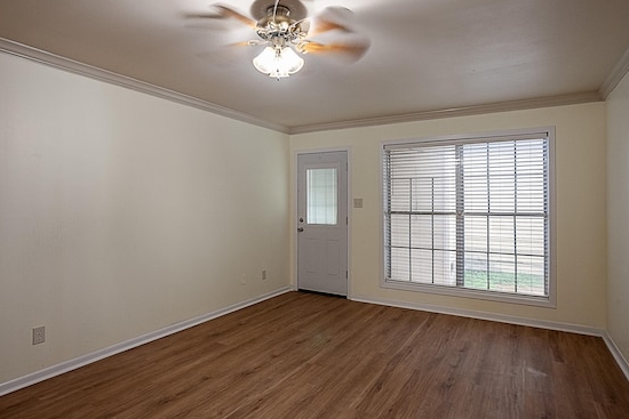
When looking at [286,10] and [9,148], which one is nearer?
[286,10]

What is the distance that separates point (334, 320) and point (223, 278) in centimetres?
138

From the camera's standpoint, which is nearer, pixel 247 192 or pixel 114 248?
pixel 114 248

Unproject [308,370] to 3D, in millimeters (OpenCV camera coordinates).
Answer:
(-54, 1288, 3167)

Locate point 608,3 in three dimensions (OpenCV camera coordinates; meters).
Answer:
(1.60, -1.12, 2.15)

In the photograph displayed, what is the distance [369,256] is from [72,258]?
3457 millimetres

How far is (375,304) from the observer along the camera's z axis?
516 centimetres

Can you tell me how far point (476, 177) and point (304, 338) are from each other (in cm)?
266

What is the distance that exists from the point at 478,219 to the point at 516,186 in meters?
0.54

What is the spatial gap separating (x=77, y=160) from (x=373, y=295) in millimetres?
3772

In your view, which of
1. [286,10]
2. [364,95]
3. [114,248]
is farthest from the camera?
[364,95]

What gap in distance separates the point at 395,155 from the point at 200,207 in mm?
2532

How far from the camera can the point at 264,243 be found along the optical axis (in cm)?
531

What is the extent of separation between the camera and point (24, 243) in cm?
274

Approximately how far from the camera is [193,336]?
3868mm

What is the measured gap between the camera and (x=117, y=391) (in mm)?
2759

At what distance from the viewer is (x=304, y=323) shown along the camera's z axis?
4323mm

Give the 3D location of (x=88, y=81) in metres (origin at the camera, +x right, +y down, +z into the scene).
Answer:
(-1.86, -1.06, 3.12)

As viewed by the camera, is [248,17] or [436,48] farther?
[436,48]

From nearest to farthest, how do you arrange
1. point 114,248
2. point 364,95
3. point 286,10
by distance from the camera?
point 286,10 < point 114,248 < point 364,95

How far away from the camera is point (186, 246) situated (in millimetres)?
4089

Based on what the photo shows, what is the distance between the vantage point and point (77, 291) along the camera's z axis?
3.08 metres

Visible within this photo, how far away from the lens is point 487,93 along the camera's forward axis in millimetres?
3926
